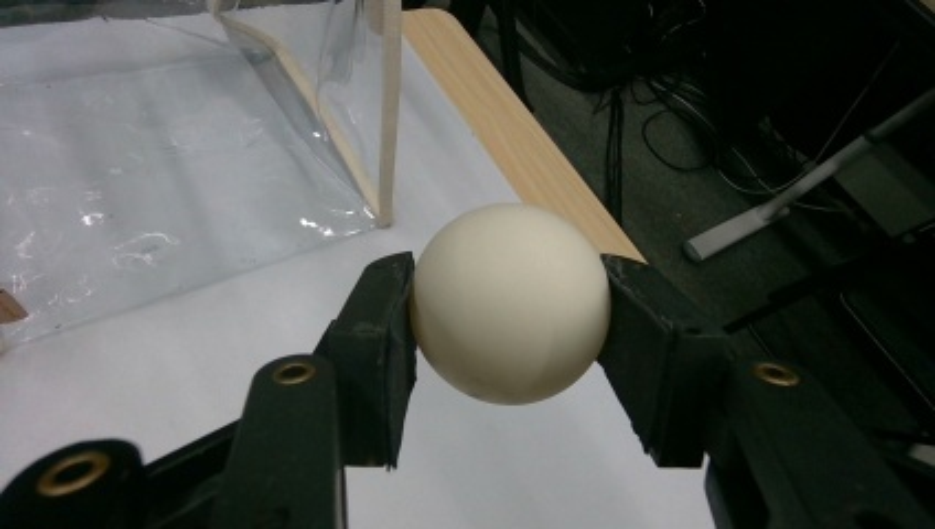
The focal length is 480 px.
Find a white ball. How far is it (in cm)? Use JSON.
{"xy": [510, 292], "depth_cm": 8.4}
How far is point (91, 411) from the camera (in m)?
0.259
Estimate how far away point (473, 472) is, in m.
0.299
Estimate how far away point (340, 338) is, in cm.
7.2
